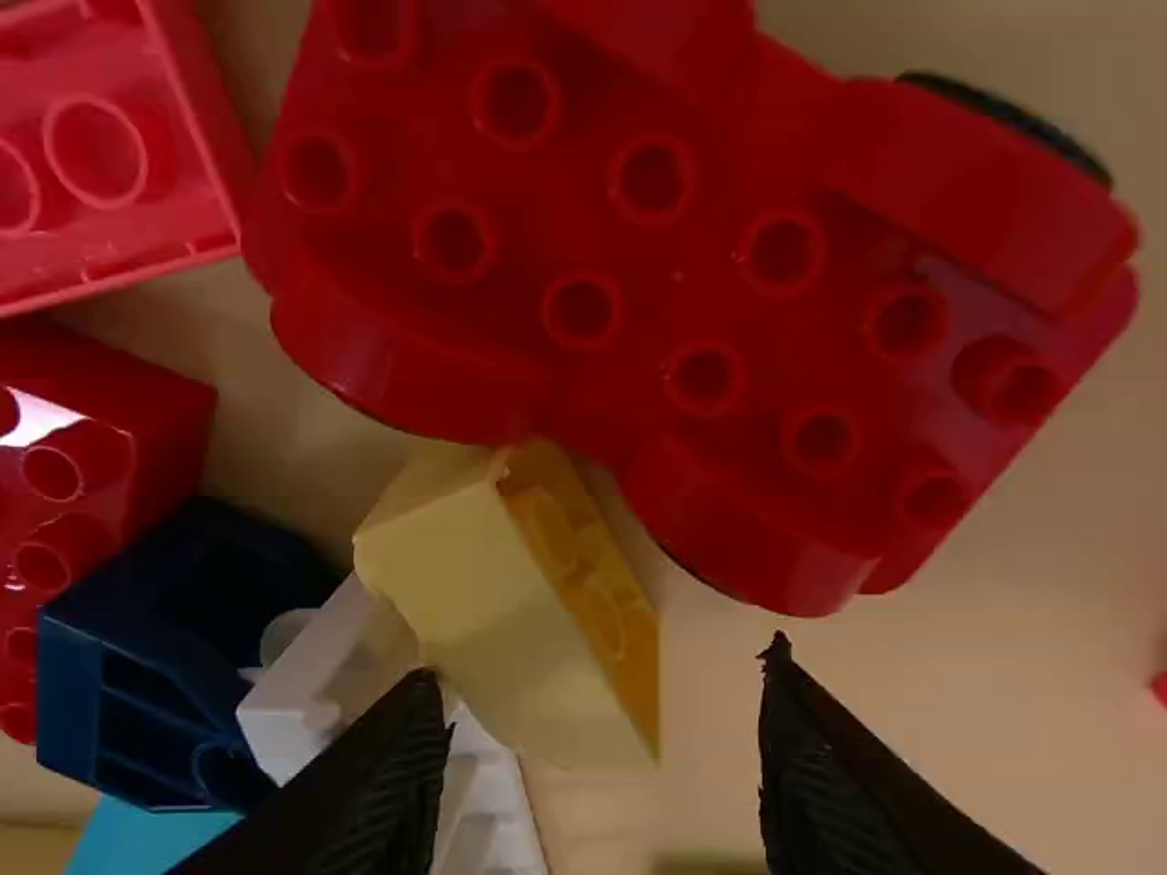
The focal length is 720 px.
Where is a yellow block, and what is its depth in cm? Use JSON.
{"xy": [487, 545], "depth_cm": 8.5}
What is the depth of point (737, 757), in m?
0.139
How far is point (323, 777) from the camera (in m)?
0.065
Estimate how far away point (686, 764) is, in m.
0.140
